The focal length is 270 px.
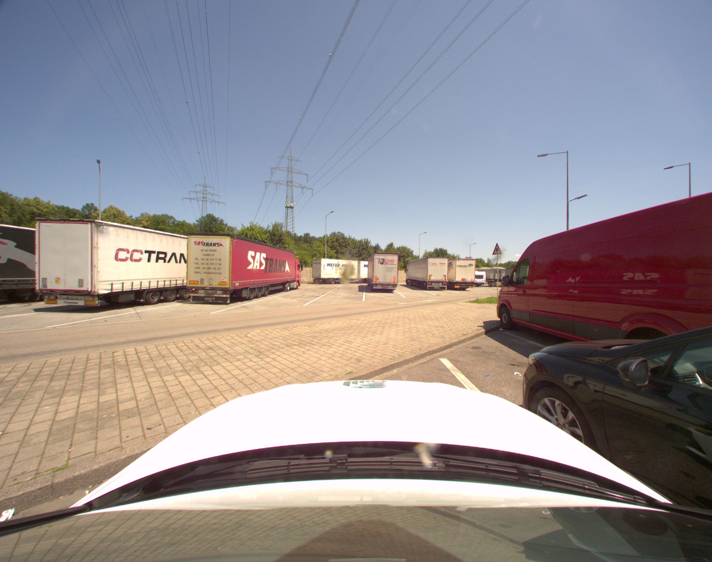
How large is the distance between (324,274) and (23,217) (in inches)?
3654

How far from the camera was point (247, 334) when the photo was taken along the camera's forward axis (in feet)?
21.7

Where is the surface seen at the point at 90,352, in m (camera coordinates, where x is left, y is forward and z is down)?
(5.36, 5.27, 1.43)

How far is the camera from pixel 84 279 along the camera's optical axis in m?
11.4

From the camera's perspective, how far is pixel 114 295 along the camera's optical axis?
12727mm

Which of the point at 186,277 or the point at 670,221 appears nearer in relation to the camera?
the point at 670,221

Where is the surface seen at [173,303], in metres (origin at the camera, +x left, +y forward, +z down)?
(11.03, 15.63, 1.39)

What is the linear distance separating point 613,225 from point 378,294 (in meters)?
21.4

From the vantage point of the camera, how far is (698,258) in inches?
124

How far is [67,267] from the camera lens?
11.5 m

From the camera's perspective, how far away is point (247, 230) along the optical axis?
44.4 m

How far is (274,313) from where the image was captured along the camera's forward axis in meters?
12.0

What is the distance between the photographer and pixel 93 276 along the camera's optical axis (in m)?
11.5

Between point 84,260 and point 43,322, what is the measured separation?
114 inches

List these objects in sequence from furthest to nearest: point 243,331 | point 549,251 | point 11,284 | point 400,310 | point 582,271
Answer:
point 11,284, point 400,310, point 243,331, point 549,251, point 582,271

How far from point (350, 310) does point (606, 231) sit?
31.9 ft

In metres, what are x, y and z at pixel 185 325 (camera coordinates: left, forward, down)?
(5.91, 8.96, 1.54)

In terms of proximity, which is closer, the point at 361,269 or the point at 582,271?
the point at 582,271

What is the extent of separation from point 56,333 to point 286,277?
1773 centimetres

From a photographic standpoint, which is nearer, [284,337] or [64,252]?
[284,337]

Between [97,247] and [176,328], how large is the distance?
23.0 ft

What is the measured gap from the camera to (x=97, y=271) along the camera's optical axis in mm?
11568

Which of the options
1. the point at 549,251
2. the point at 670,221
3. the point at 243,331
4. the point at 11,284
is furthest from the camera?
the point at 11,284
